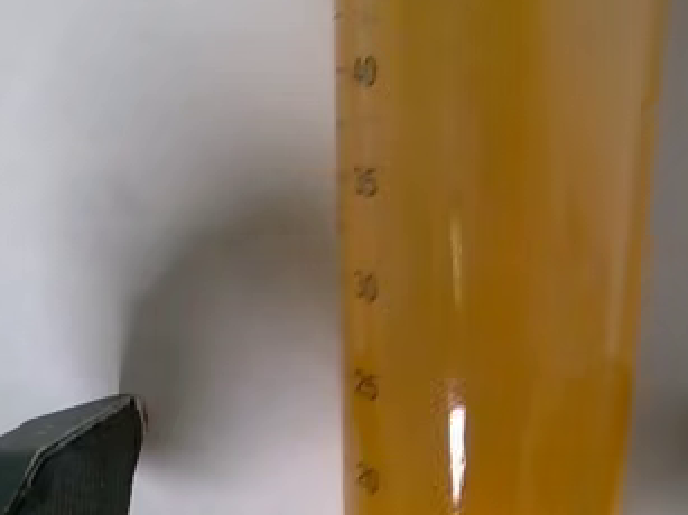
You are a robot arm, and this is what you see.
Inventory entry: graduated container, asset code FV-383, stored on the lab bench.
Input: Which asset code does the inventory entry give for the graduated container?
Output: The asset code given is FV-383.
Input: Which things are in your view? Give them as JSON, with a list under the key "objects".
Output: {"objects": ["orange-yellow tube with a printed scale", "dark gripper fingertip", "pale background surface"]}
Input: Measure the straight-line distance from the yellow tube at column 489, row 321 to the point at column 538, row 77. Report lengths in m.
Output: About 0.02 m.
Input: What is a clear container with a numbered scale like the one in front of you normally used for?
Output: It is normally used for measuring the volume of a liquid.
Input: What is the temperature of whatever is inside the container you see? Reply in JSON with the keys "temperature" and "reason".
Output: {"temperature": null, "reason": "I can't tell the temperature from a photo."}
